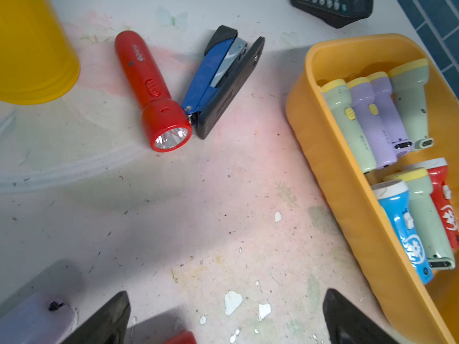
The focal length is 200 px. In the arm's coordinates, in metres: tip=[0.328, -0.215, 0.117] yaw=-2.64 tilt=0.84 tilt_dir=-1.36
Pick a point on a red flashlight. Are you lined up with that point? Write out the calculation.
Red flashlight: at (167, 127)
Where the gripper would land if lowered vertically: (193, 272)
Offset right in the picture: about -0.037 m
Offset up in the picture: about 0.120 m
Picture right, in the arm's axes = (cos(yaw), sin(yaw)) = (cos(-2.64), sin(-2.64)) = (-0.877, -0.481)
Picture up, in the arm's axes = (-sin(yaw), cos(yaw)) = (0.481, -0.877)
Move = offset right * picture right + offset up * picture up = -0.037 * (-0.877, -0.481) + 0.120 * (0.481, -0.877) = (0.090, -0.087) m
New position = tip + move = (0.328, -0.215) + (0.090, -0.087) = (0.418, -0.302) m
Length of the move = sqrt(0.090^2 + (-0.087)^2) = 0.125 m
Lined up (within 0.02 m)? 0.125 >= 0.02, so no
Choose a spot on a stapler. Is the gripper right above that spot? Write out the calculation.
Stapler: at (227, 65)
Where the gripper would land if lowered vertically: (193, 272)
Offset right in the picture: about 0.027 m
Offset up in the picture: about 0.221 m
Picture right, in the arm's axes = (cos(yaw), sin(yaw)) = (cos(-2.64), sin(-2.64)) = (-0.877, -0.481)
Picture up, in the arm's axes = (-sin(yaw), cos(yaw)) = (0.481, -0.877)
Move = offset right * picture right + offset up * picture up = 0.027 * (-0.877, -0.481) + 0.221 * (0.481, -0.877) = (0.083, -0.207) m
New position = tip + move = (0.328, -0.215) + (0.083, -0.207) = (0.411, -0.422) m
Length of the move = sqrt(0.083^2 + (-0.207)^2) = 0.223 m
Lined up (within 0.02 m)? 0.223 >= 0.02, so no
